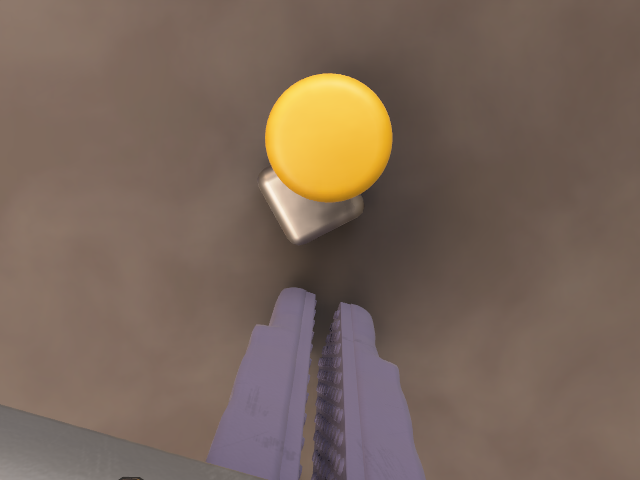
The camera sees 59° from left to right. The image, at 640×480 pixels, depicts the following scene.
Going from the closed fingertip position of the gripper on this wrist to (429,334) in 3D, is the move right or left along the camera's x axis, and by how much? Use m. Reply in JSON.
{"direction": "right", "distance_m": 0.037}

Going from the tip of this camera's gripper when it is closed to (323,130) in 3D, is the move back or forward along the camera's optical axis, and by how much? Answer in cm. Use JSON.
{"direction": "back", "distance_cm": 4.6}

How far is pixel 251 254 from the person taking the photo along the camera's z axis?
0.181 m

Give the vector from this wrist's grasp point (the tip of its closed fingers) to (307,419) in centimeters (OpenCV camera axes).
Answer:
(-0.3, 3.3, 1.1)

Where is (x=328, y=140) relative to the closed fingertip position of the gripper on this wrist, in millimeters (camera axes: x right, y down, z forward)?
(3, -54, -46)

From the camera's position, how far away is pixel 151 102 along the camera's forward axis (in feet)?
0.557

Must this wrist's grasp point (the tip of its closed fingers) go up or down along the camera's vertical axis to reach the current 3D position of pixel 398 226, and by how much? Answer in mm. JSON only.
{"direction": "up", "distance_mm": 34}

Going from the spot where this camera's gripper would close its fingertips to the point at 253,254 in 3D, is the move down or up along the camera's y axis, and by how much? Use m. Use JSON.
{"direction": "up", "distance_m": 0.025}

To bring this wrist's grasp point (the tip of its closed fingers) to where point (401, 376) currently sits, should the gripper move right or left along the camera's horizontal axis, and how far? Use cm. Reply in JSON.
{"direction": "right", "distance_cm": 2.8}

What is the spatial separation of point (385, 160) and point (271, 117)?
1.18 inches

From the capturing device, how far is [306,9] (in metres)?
0.163

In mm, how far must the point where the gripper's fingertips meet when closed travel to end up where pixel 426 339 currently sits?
36

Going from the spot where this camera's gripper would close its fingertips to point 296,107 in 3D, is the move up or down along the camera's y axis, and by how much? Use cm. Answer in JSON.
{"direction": "up", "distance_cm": 6.1}

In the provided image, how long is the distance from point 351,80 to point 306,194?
30 mm

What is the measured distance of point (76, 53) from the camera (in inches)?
6.57

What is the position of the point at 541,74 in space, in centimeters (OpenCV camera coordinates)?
(6.5, -4.9, 16.5)

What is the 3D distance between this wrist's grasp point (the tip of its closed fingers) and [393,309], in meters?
0.026

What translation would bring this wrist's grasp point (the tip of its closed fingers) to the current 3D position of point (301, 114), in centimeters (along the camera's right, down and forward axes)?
(-0.4, -6.0, -4.7)

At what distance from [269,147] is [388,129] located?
30mm

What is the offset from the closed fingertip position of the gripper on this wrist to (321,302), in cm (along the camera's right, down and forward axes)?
(0.1, -0.9, 0.1)
